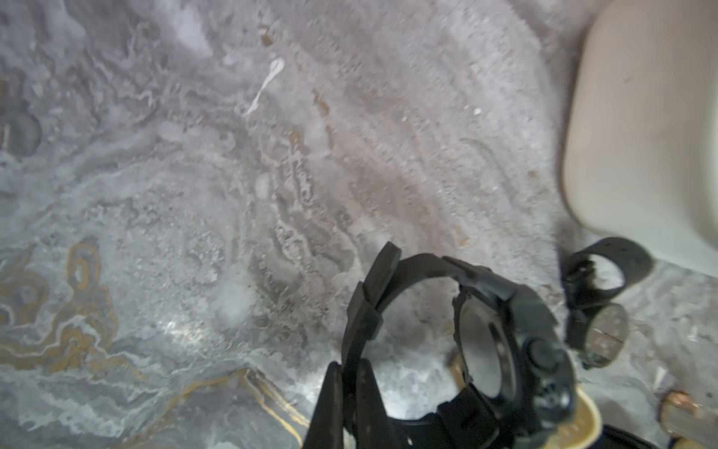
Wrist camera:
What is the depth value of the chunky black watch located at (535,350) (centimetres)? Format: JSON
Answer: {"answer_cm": 8.1}
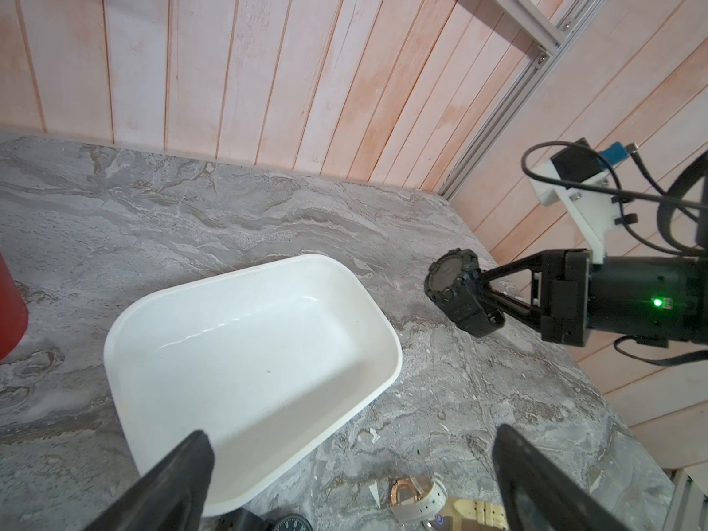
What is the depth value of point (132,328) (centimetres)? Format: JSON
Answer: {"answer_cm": 22.5}
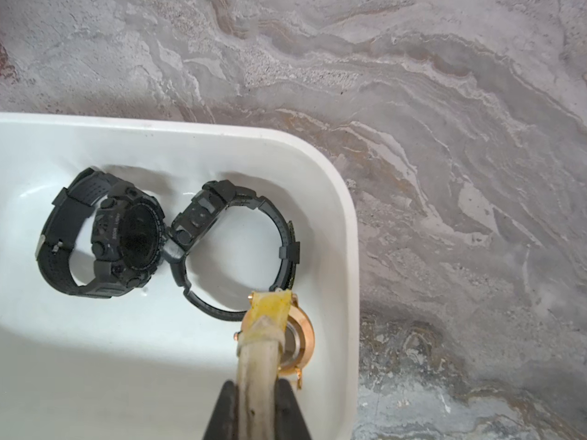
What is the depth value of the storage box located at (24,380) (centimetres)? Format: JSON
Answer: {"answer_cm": 17.0}
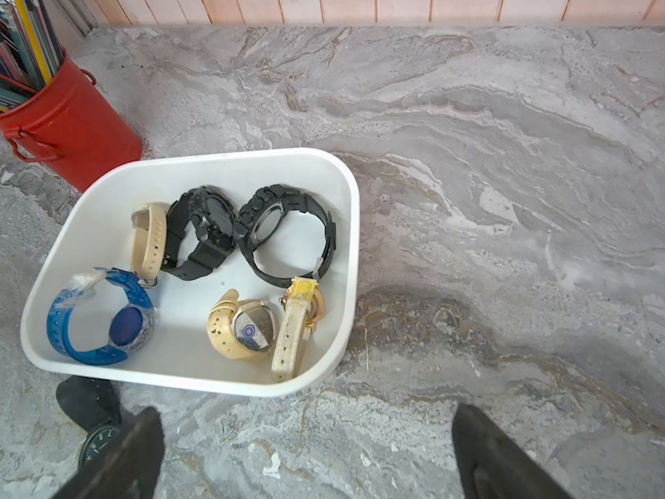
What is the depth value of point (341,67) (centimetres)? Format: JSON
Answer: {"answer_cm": 39.6}
